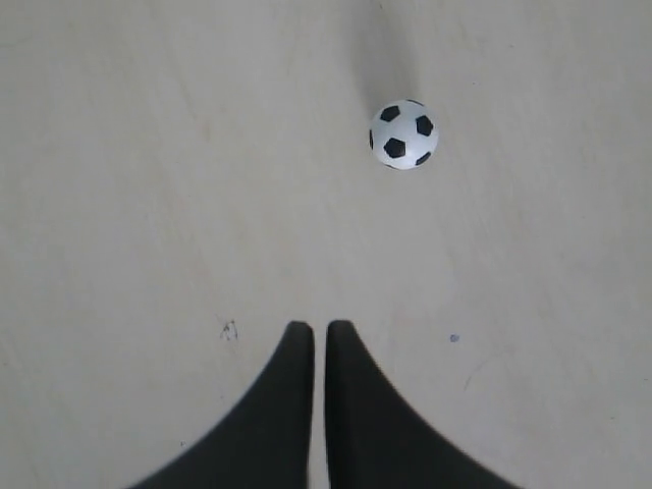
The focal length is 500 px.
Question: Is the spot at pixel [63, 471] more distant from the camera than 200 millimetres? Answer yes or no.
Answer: Yes.

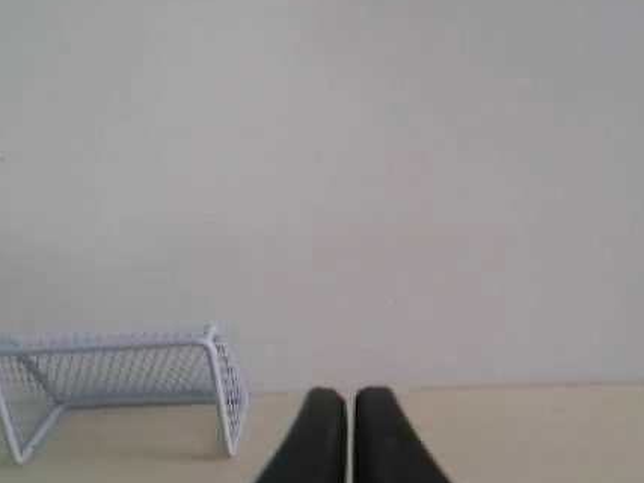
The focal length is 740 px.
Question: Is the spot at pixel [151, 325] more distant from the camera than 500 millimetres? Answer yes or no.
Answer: Yes.

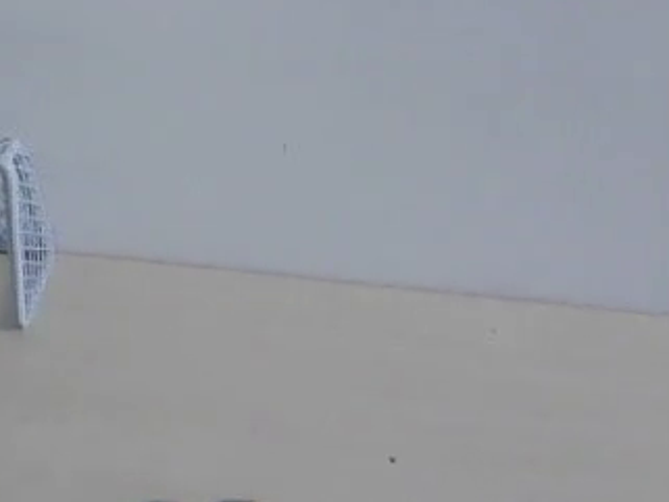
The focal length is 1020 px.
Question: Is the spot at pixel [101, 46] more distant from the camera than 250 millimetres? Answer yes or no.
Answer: Yes.

